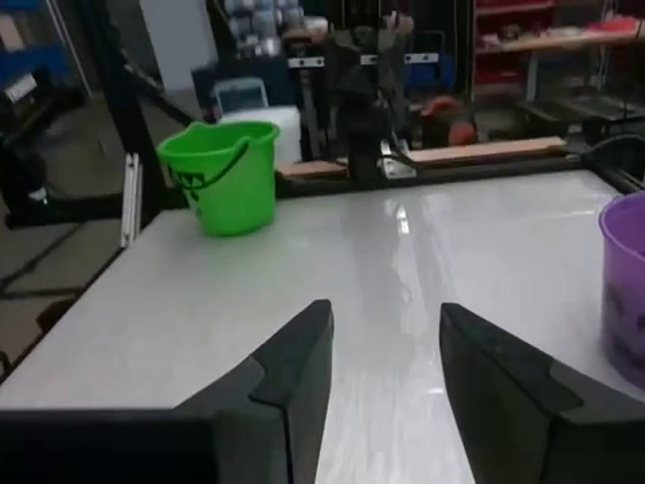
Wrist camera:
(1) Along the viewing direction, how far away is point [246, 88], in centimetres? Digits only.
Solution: 250.7
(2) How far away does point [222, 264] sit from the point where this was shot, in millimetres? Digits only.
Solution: 573
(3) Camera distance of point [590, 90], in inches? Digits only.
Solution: 123.7
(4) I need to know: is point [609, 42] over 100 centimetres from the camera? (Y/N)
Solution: Y
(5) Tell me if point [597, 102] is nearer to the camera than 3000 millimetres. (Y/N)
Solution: Y
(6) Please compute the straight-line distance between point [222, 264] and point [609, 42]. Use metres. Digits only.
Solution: 2.894
